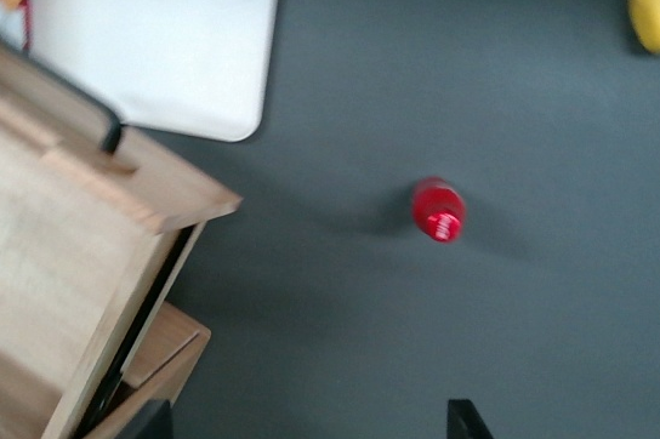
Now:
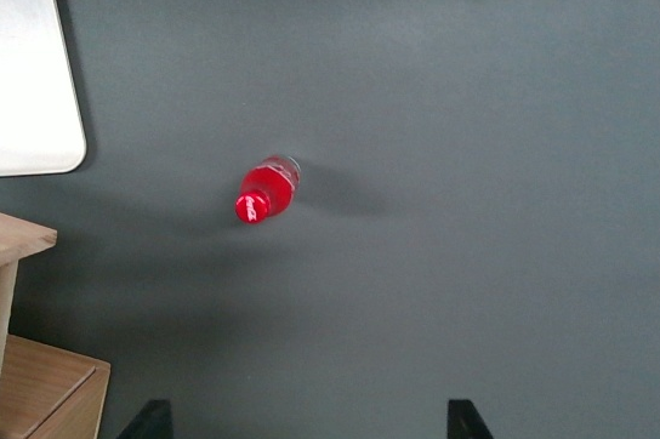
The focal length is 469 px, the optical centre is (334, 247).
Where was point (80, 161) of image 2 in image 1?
[248, 135]
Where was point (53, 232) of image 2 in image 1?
[239, 200]
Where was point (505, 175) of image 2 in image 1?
[656, 253]
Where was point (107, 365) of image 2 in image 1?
[208, 332]
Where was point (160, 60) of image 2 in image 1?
[354, 59]
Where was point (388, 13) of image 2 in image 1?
[589, 69]
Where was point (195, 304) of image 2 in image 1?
[310, 297]
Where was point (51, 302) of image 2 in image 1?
hidden
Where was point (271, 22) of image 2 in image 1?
[471, 50]
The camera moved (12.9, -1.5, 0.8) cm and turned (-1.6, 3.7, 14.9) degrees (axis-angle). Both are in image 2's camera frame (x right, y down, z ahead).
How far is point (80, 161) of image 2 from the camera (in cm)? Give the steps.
Match in image 1: (248, 135)
Lens distortion: small
Corrected for the turn = (248, 135) rotated by (1.6, -3.7, -14.9) degrees = (188, 150)
Disparity in x = 188 − 80 = 108 px
Pixels from centre = 188 − 334 = -146 px
Depth = (focal length × move right − pixels from centre × move ahead) ÷ disparity = (469 × 12.9 − (-146) × 0.8) ÷ 108 = (6050.1 − (-116.8)) ÷ 108 = 6166.9 ÷ 108 = 57.1 cm
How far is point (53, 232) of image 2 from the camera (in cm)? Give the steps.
Match in image 1: (239, 200)
Lens distortion: small
Corrected for the turn = (239, 200) rotated by (1.6, -3.7, -14.9) degrees = (196, 217)
Disparity in x = 196 − 53 = 143 px
Pixels from centre = 196 − 334 = -138 px
Depth = (focal length × move right − pixels from centre × move ahead) ÷ disparity = (469 × 12.9 − (-138) × 0.8) ÷ 143 = (6050.1 − (-110.4)) ÷ 143 = 6160.5 ÷ 143 = 43.1 cm
